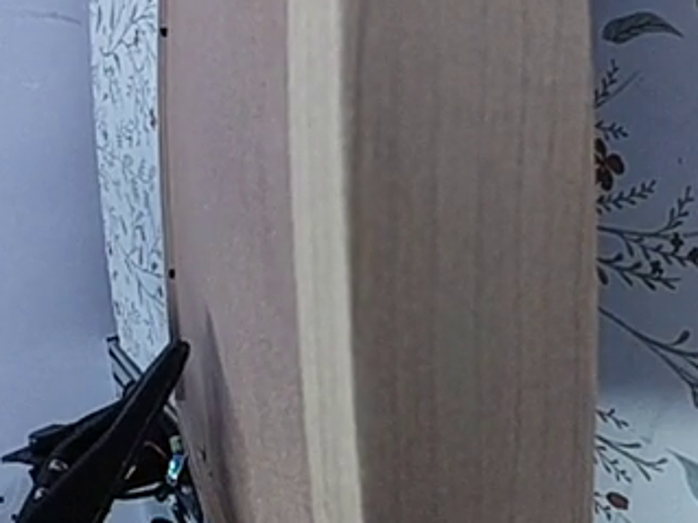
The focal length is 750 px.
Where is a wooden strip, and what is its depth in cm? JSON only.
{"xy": [440, 130], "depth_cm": 6.5}
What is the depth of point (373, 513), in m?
0.067
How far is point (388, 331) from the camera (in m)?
0.065
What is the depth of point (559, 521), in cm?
7.3
